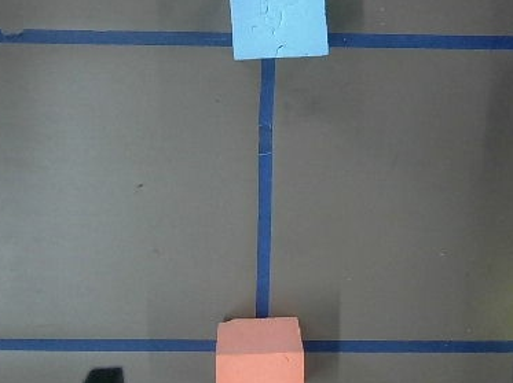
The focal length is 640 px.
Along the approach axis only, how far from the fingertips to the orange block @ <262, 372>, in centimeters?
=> 27.1
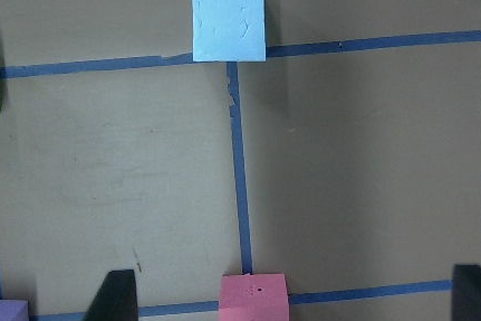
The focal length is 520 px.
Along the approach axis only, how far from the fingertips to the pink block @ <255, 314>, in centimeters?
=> 26.1
